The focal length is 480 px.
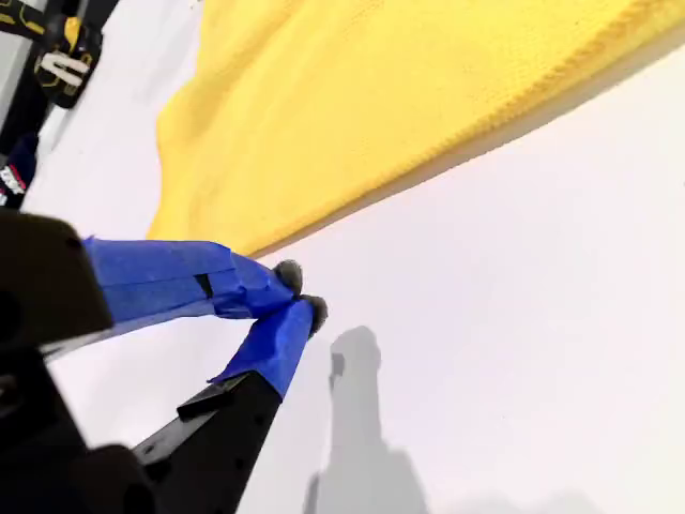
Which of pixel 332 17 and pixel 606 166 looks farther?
pixel 332 17

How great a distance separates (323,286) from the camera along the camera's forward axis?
177 mm

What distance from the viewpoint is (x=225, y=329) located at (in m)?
0.217

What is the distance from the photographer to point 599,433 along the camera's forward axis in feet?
0.334

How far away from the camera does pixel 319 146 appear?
0.199m

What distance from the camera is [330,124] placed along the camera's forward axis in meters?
0.197

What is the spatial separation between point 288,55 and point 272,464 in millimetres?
187

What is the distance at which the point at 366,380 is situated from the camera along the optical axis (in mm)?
150

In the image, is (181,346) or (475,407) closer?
(475,407)

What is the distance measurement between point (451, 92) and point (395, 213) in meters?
0.042

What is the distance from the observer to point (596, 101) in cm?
12.0

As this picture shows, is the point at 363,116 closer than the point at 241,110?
Yes

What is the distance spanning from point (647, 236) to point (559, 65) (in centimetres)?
5.1

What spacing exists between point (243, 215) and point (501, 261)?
5.38 inches

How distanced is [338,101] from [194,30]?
261 mm

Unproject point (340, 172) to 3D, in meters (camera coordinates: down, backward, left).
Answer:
(-0.032, -0.184, 0.002)

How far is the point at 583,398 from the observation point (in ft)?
0.347

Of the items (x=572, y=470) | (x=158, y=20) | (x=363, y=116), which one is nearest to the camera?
(x=572, y=470)

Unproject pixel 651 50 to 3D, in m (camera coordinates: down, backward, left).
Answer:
(-0.049, -0.116, -0.073)

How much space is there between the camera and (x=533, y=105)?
0.132 m

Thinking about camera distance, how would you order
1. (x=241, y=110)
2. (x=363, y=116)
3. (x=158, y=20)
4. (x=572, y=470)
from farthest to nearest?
(x=158, y=20) > (x=241, y=110) > (x=363, y=116) > (x=572, y=470)

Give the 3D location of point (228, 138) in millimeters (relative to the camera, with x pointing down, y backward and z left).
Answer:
(-64, -262, 64)
